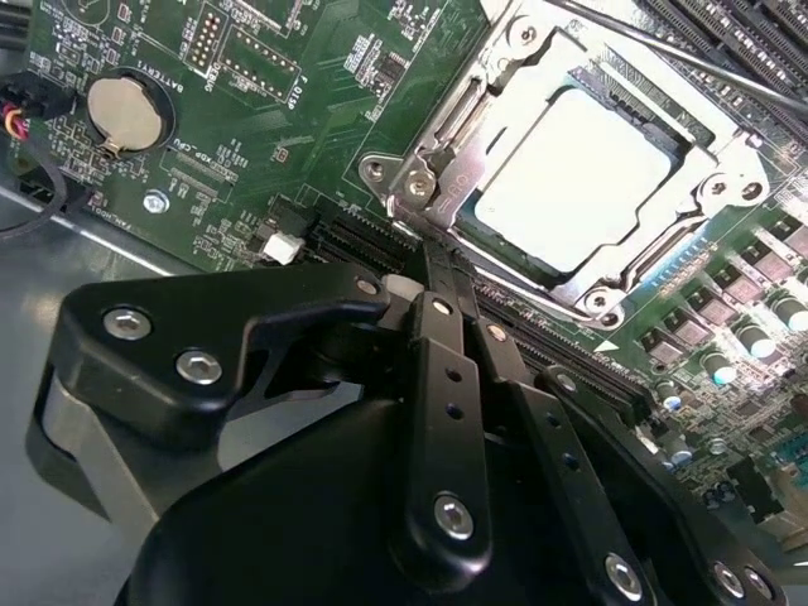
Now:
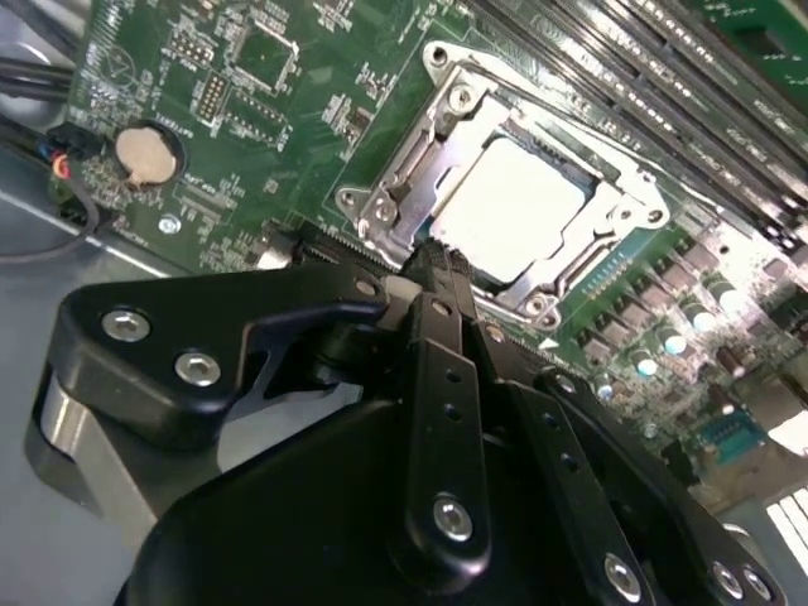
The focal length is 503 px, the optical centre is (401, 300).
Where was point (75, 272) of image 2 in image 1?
[39, 258]
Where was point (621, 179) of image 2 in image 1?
[715, 144]
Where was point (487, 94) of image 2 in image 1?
[557, 30]
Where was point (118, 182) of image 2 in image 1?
[92, 150]
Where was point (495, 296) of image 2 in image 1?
[549, 289]
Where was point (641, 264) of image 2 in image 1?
[727, 251]
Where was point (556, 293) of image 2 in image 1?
[622, 286]
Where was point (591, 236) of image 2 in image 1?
[672, 216]
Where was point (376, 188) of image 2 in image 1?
[411, 155]
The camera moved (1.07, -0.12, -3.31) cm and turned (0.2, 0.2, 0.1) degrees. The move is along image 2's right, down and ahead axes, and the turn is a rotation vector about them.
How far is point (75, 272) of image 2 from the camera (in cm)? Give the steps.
Match in image 1: (39, 258)
Lens distortion: small
With the camera's turn undone = (39, 258) rotated by (-0.2, -0.2, -0.1) degrees = (36, 260)
Parallax in x = 36 - 75 = -39 px
Pixels from centre = 36 - 401 = -365 px
Depth = (focal length * move right - pixels from centre * move ahead) / parallax = (503 * 1.07 - (-365) * (-3.31)) / (-39) = (538.21 - 1208.15) / (-39) = -669.94 / (-39) = 17.2 cm
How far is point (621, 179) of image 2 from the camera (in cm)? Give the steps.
Match in image 1: (715, 144)
Lens distortion: small
With the camera's turn undone = (715, 144) rotated by (-0.2, -0.2, -0.1) degrees = (712, 146)
Parallax in x = 712 - 621 = 91 px
Pixels from centre = 712 - 401 = 311 px
Depth = (focal length * move right - pixels from centre * move ahead) / parallax = (503 * 1.07 - 311 * (-3.31)) / 91 = (538.21 - (-1029.41)) / 91 = 1567.62 / 91 = 17.2 cm
